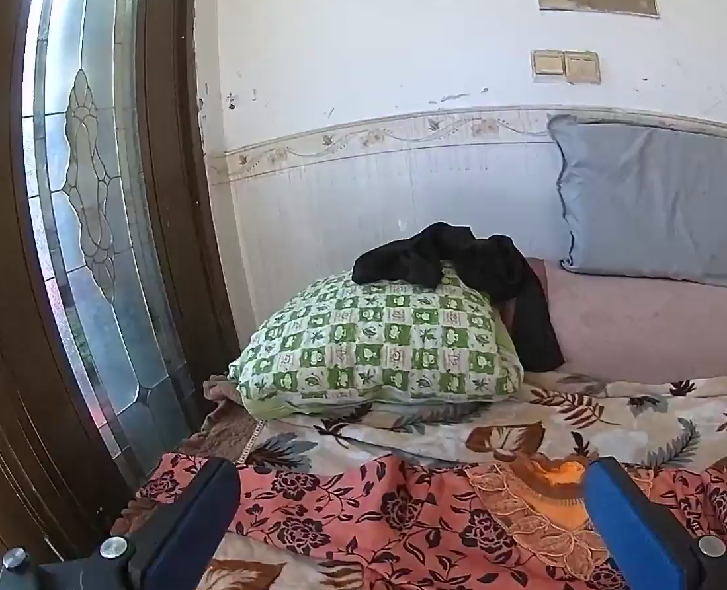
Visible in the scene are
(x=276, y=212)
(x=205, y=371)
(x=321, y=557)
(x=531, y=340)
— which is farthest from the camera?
(x=276, y=212)

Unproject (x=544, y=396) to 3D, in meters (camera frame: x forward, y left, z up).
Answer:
(0.696, -0.341, -0.187)

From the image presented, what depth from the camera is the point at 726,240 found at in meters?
0.64

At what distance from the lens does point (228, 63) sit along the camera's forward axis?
120.2 centimetres

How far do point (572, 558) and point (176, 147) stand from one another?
127.7cm

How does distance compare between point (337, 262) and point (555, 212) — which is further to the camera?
point (337, 262)

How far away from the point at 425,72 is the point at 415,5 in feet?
0.75

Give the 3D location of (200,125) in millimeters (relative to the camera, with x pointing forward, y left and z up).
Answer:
(1128, 517, 540)

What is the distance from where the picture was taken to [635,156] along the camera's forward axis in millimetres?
737

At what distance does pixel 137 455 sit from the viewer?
865 mm

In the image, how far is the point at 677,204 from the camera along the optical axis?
2.279 feet

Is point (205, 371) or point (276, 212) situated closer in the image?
point (205, 371)

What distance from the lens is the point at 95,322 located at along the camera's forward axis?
2.653 feet

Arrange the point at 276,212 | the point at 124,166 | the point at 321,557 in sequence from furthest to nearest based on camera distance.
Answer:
1. the point at 276,212
2. the point at 124,166
3. the point at 321,557

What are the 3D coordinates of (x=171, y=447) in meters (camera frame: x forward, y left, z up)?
(0.978, 0.544, -0.401)

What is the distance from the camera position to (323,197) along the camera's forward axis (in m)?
1.18

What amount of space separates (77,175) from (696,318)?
1.42 m

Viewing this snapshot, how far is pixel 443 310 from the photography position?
2.425ft

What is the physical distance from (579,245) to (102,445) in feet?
3.94

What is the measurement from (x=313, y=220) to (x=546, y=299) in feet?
2.35

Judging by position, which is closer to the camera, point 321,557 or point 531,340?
point 321,557

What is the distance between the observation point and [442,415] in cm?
68.8

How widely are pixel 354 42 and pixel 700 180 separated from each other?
986mm
